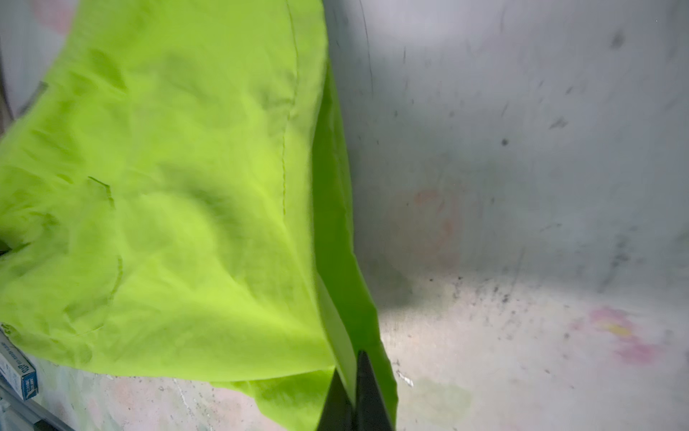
In image terms, is the green cloth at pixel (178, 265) left of the end effector? Reply YES or NO.
YES.
What is the depth gap between the gripper fingertips and the green cloth, along the approach direction only? (in mm) No need to be exact. Just the number.
74
